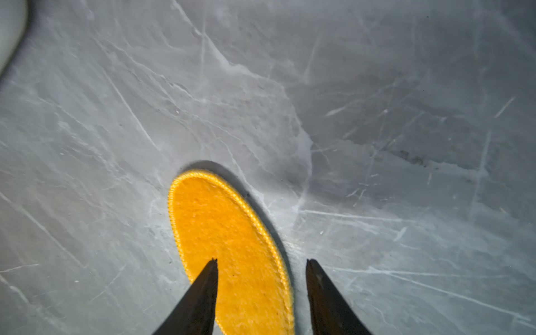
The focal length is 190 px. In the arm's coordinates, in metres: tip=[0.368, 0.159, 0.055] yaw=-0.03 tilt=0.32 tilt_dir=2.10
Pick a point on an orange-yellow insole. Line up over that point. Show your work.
Orange-yellow insole: at (218, 227)
Going straight down, the gripper lands at: (274, 224)
Error right in the picture ≈ -0.041 m
Error up in the picture ≈ -0.003 m
Picture right, in the arm's axes = (cos(yaw), sin(yaw)) = (cos(-0.03), sin(-0.03)) = (1.000, -0.030)
Picture up, in the arm's axes = (-sin(yaw), cos(yaw)) = (0.030, 1.000)
Move = error right × picture right + error up × picture up = -0.041 × (1.000, -0.030) + (-0.003) × (0.030, 1.000) = (-0.041, -0.002) m
Goal = tip + move = (0.368, 0.159) + (-0.041, -0.002) = (0.327, 0.157) m
Distance to move = √((-0.041)² + (-0.002)²) = 0.041 m
Lined up before the move (within 0.02 m)? 0.041 ≥ 0.02, so no
